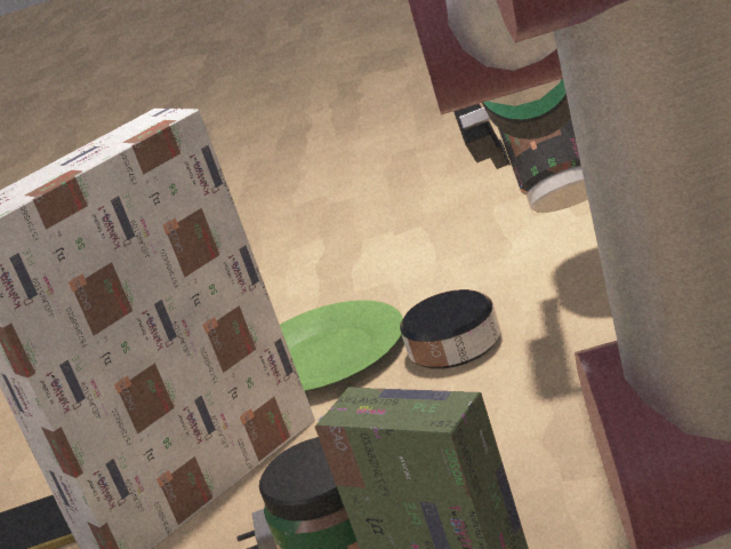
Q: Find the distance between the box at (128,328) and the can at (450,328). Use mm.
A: 283mm
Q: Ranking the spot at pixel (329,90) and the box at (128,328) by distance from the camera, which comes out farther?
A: The spot at pixel (329,90)
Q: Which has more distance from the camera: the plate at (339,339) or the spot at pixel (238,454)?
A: The plate at (339,339)
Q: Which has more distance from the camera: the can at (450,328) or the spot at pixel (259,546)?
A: The can at (450,328)
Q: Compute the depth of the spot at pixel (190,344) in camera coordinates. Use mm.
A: 946mm
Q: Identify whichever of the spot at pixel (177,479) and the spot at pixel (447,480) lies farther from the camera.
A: The spot at pixel (177,479)
